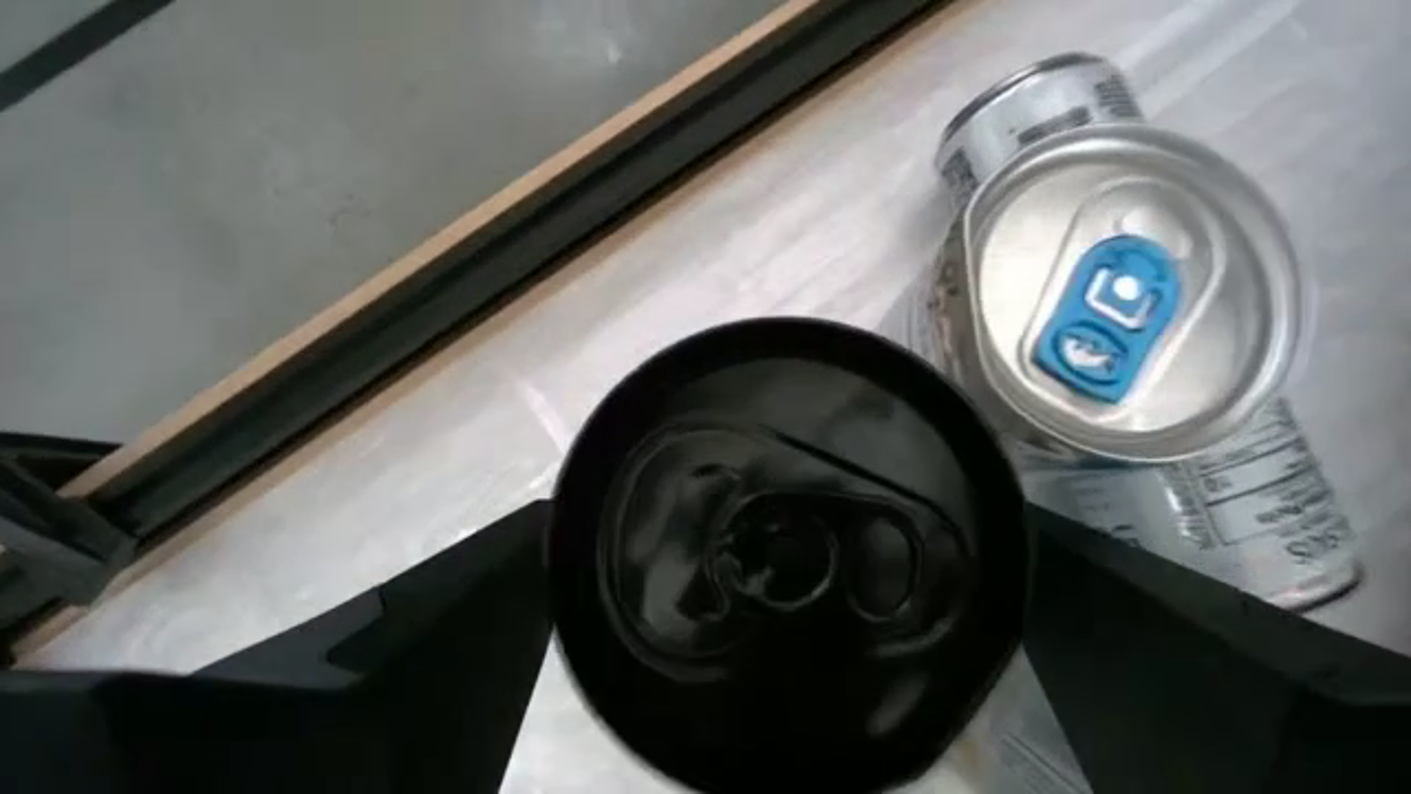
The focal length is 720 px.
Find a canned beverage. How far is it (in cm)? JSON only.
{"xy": [1105, 309], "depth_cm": 10.2}
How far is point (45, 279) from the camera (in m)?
1.167
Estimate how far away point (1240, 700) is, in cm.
6.2
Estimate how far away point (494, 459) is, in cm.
23.9
